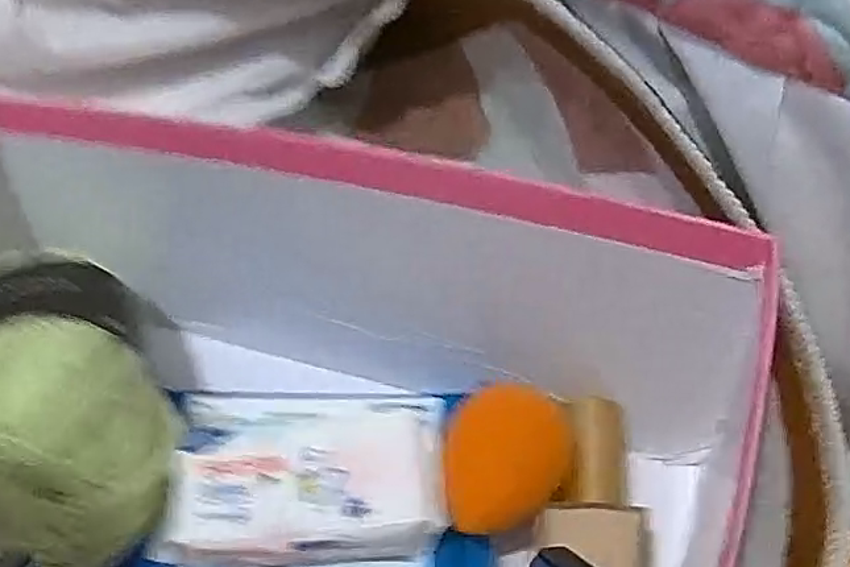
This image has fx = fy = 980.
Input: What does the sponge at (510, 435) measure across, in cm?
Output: 4
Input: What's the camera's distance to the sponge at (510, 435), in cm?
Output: 28
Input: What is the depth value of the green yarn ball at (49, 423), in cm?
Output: 28
